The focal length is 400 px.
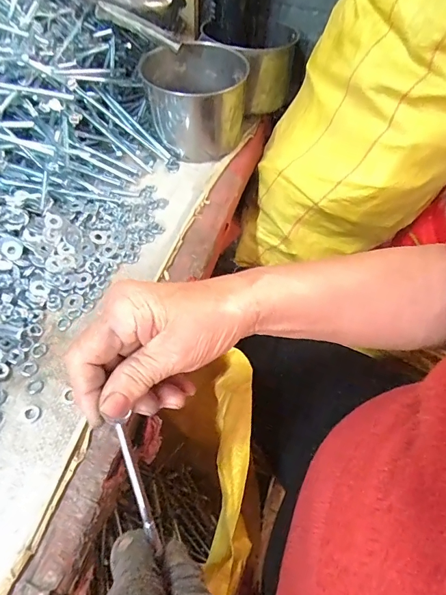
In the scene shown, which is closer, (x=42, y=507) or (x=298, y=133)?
(x=42, y=507)

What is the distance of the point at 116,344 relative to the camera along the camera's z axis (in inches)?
9.11

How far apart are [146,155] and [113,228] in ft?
0.440

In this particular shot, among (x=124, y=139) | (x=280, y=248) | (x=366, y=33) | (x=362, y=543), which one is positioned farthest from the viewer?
(x=280, y=248)

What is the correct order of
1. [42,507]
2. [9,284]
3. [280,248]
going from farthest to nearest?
[280,248] > [9,284] > [42,507]

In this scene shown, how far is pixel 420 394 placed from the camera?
27.5cm

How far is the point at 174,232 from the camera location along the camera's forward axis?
0.442m

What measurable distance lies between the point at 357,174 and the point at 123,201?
0.285 metres

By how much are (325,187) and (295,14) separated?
0.866 feet

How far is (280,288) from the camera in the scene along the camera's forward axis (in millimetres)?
278

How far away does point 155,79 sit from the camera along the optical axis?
51.2 centimetres

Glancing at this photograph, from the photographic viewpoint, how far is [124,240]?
0.431 m

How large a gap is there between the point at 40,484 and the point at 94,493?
0.039 metres

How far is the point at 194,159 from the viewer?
0.518 m

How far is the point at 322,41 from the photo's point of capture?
0.464 metres

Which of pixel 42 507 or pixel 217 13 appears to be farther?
pixel 217 13

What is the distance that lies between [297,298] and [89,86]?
397mm

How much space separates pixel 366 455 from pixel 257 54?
47.7 centimetres

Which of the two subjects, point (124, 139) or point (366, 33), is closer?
point (366, 33)

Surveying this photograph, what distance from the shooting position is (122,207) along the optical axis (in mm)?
458

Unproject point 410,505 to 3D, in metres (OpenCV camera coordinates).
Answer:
(0.100, 0.110, 0.211)

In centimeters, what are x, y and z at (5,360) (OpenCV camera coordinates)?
(-18.5, 5.4, 33.7)

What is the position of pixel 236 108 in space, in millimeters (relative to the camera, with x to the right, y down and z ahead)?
(16, -230, 482)
